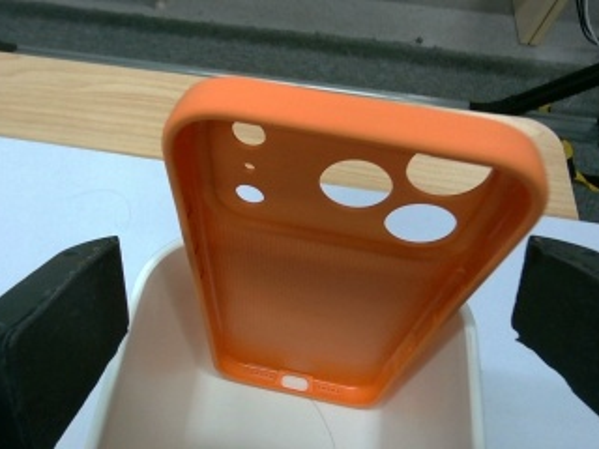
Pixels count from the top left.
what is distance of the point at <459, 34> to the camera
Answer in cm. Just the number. 128.8
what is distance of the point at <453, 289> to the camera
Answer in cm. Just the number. 10.8
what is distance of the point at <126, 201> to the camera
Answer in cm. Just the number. 23.5
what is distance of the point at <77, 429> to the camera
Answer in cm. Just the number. 17.7
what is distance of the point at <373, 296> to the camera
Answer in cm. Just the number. 12.4
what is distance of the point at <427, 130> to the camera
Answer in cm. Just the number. 7.2
